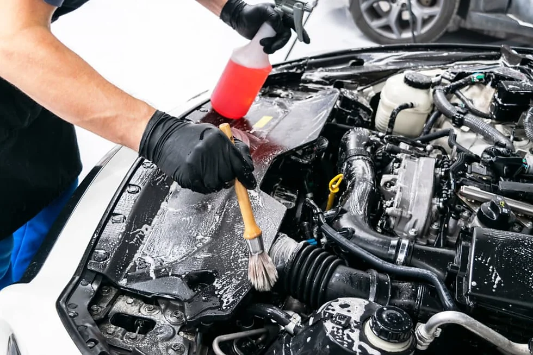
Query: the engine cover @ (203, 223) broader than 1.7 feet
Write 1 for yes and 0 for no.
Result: 0
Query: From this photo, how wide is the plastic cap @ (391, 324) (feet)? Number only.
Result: 0.2
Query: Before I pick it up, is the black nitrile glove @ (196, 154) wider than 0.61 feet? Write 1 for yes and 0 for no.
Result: 0
